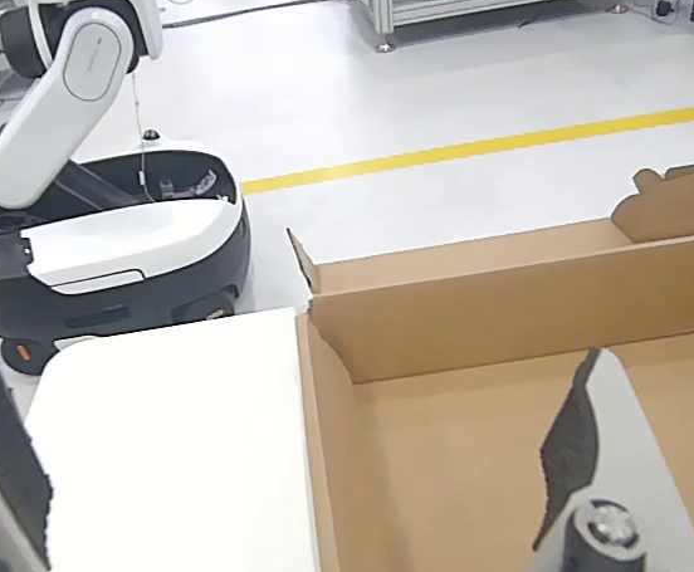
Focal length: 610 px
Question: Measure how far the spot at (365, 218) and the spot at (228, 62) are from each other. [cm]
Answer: approx. 180 centimetres

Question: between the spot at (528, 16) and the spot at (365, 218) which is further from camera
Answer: the spot at (528, 16)

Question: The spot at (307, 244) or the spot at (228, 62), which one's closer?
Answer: the spot at (307, 244)

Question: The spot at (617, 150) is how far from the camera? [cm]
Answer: approx. 208 centimetres

